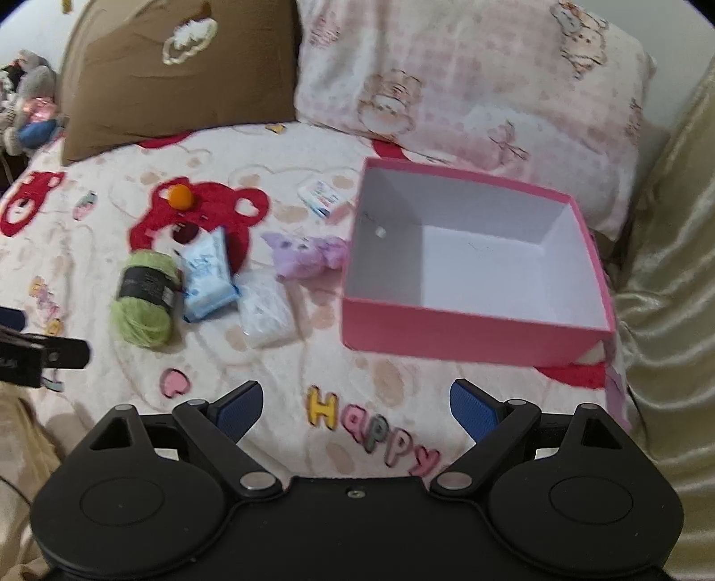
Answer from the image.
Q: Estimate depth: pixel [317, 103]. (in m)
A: 0.494
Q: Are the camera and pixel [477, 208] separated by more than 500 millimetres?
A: no
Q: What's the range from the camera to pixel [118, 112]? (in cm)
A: 47.1
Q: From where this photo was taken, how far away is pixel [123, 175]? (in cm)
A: 52.4
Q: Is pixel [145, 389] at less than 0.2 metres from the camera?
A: no
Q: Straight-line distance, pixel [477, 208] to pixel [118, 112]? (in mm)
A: 715
